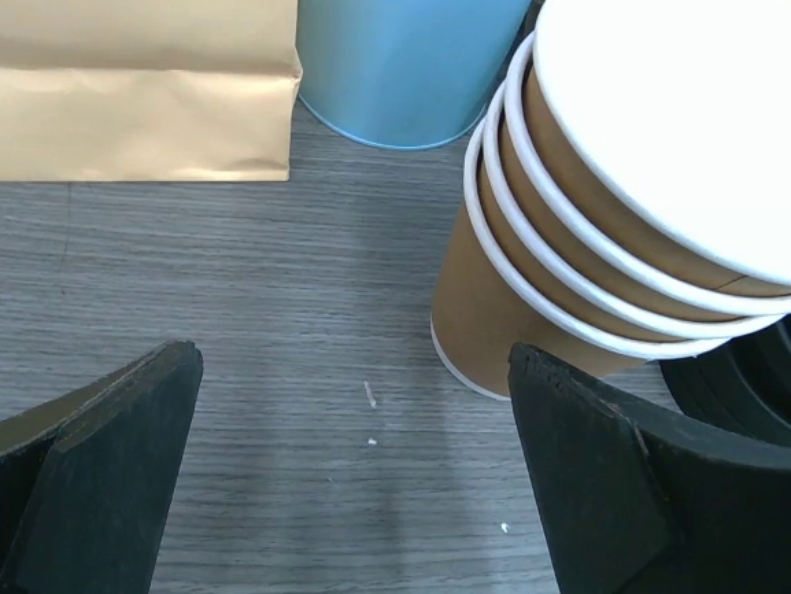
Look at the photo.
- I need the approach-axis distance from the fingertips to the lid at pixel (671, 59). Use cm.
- about 2.8cm
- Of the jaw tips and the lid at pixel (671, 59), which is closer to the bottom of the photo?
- the jaw tips
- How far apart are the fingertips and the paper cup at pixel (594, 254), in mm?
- about 69mm
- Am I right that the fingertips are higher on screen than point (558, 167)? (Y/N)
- N
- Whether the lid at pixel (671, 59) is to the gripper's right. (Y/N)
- Y
